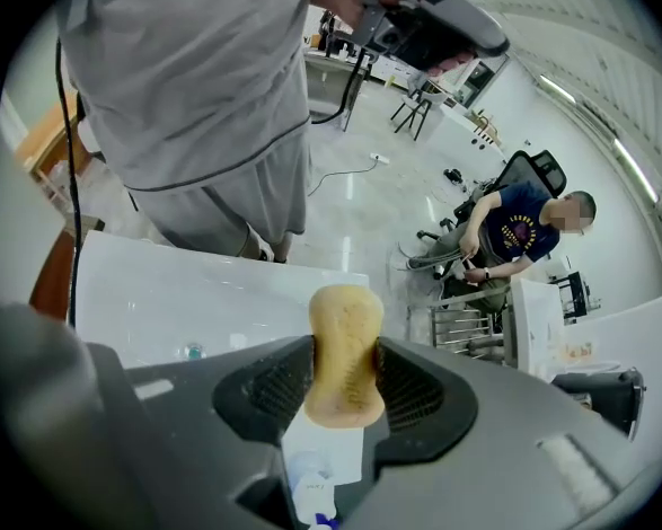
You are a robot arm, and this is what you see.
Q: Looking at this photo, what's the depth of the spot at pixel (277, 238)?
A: 49.7 centimetres
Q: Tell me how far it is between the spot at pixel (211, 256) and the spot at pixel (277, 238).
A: 24.3 centimetres
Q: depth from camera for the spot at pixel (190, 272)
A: 25.8 centimetres
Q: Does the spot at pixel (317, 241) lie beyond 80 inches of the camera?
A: no
